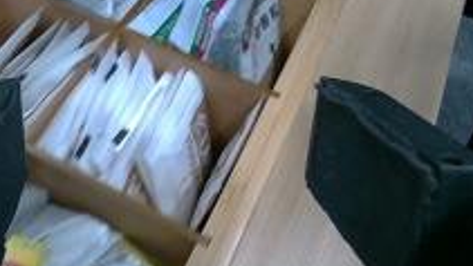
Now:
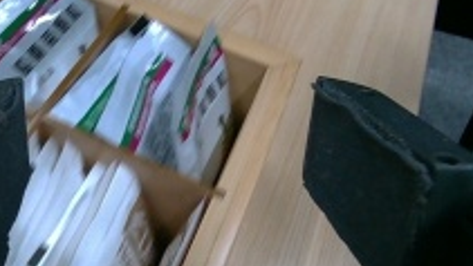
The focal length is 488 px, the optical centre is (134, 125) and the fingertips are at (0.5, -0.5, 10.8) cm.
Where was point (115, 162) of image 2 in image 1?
[183, 69]
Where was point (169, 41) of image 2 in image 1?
out of view
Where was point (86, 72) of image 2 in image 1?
out of view
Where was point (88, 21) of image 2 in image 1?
out of view
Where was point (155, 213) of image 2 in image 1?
[215, 118]
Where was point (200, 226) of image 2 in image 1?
[255, 126]
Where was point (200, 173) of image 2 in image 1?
[258, 80]
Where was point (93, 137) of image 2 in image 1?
[165, 46]
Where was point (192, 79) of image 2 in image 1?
[250, 5]
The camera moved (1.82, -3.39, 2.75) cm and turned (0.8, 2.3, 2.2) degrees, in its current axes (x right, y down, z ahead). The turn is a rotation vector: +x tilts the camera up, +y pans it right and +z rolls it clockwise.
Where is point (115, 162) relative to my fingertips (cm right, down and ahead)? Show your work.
Match in image 1: (183, 69)
Lens distortion: small
With the camera's turn undone = (183, 69) rotated by (-0.8, -2.3, -2.2) degrees = (161, 75)
Disparity in y = 75 - 162 = -87 px
Pixels from centre = 75 - 125 = -50 px
Depth = (focal length * move down - pixels from centre * move ahead) / disparity = (488 * (-3.39) - (-50) * 2.75) / (-87) = (-1654.32 - (-137.5)) / (-87) = -1516.82 / (-87) = 17.4 cm
Right of the camera = (x - centre x) * depth / focal length = (115 - 134) * 17.4 / 488 = -0.7 cm
Down from the camera = (y - centre y) * depth / focal length = (162 - 125) * 17.4 / 488 = 1.3 cm
Offset = (right, down, depth) - fingertips = (-0.7, 1.3, 17.4) - (0.5, -0.5, 10.8) = (-1.2, 1.8, 6.6) cm
Would closing now pinch that exact spot? no
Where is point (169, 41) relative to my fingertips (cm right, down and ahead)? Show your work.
Match in image 1: out of view, so can't triangulate
Depth by eye ~ 21.0 cm
Right of the camera = (x - centre x) * depth / focal length = (169 - 134) * 21.0 / 488 = 1.5 cm
Down from the camera = (y - centre y) * depth / focal length = (41 - 125) * 21.0 / 488 = -3.6 cm
Offset = (right, down, depth) - fingertips = (1.5, -3.6, 21.0) - (0.5, -0.5, 10.8) = (1.0, -3.1, 10.2) cm
Would closing now pinch that exact spot? no
